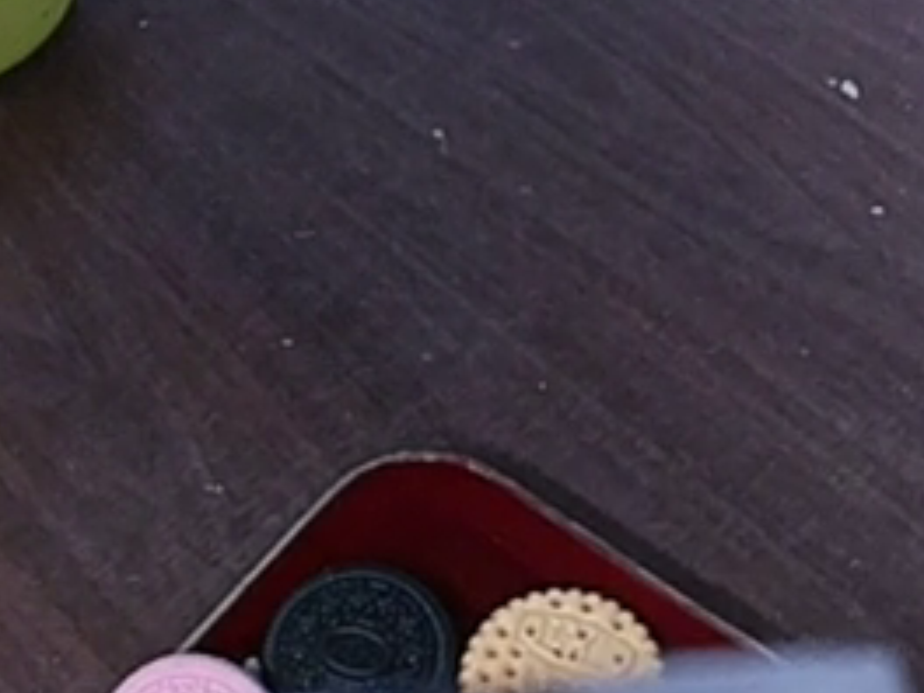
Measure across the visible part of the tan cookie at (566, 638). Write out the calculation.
True span ≈ 4.1 cm
Edge pixels: (465, 657), (637, 625)
Span in pixels = √((637 - 465)² + (657 - 625)²) = 175 px
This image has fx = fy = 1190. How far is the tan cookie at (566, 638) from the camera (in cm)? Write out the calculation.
Depth = focal length · true span / span in pixels = 1190 · 4.1 / 175 = 27.9 cm
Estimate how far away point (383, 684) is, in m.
0.26
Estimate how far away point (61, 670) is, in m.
0.27
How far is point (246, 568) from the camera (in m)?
0.29
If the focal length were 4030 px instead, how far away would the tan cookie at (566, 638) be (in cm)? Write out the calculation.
Depth = focal length · true span / span in pixels = 4030 · 4.1 / 175 = 94.4 cm
